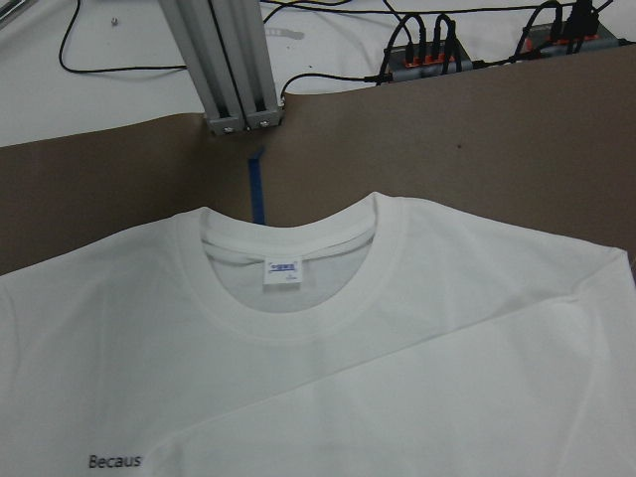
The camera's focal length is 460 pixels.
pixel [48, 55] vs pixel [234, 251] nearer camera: Pixel [234, 251]
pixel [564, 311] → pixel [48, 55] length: 675 mm
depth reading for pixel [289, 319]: 365 mm
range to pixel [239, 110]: 398 mm
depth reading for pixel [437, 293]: 367 mm
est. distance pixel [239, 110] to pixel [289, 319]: 183 mm
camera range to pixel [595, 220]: 382 mm
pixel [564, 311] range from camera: 357 mm
